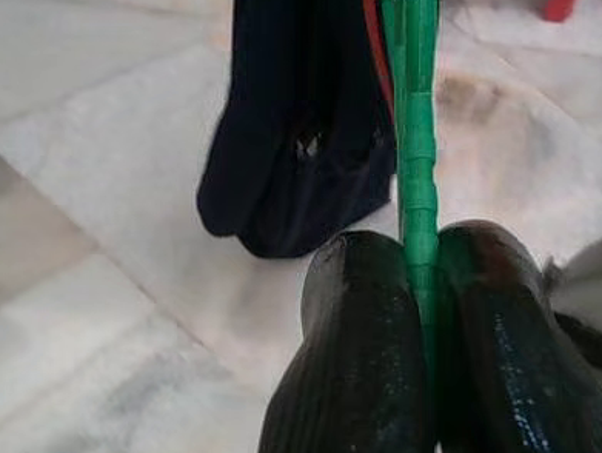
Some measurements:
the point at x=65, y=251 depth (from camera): 0.834 metres
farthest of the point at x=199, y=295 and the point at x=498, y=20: the point at x=498, y=20
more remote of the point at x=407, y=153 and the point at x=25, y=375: the point at x=25, y=375
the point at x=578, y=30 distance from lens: 1.038 metres
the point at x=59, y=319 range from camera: 0.799 metres
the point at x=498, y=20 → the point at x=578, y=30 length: 0.146 metres
